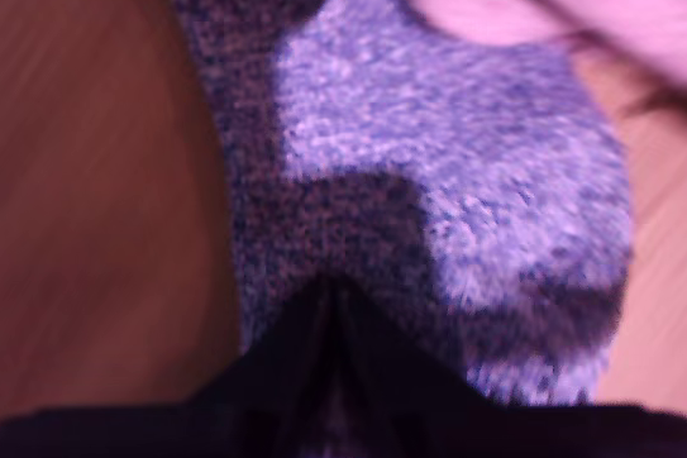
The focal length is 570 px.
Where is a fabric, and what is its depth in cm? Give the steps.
Position in the image: (415, 162)
Opposite edges: (225, 160), (579, 84)
Apparent span = √((579 - 225)² + (160 - 84)²) = 362 px
Actual span ≈ 8.2 cm
Depth = focal length · actual span / apparent span = 570 · 8.2 / 362 = 12.9 cm
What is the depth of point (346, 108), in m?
0.128
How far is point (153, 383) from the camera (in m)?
0.125
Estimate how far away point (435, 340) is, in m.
0.123
